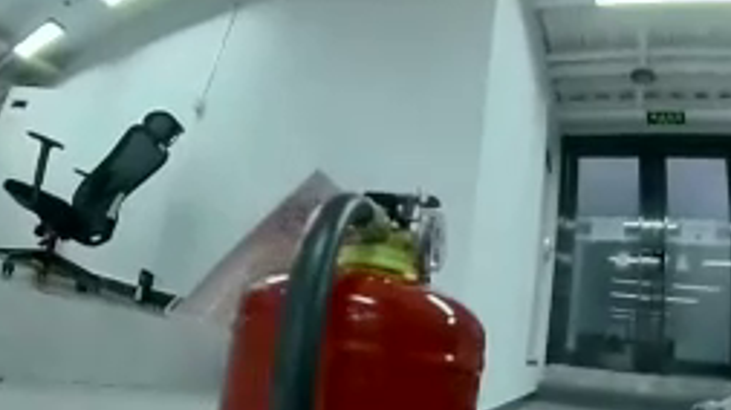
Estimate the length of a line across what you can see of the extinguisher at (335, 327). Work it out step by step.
True size: about 10.1 cm
Endpoints: (231, 345), (462, 306)
Size in pixels = sqrt((462 - 231)^2 + (345 - 306)^2) = 234 px
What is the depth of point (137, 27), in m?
3.49
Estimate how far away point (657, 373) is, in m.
3.42
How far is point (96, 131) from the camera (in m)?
3.16
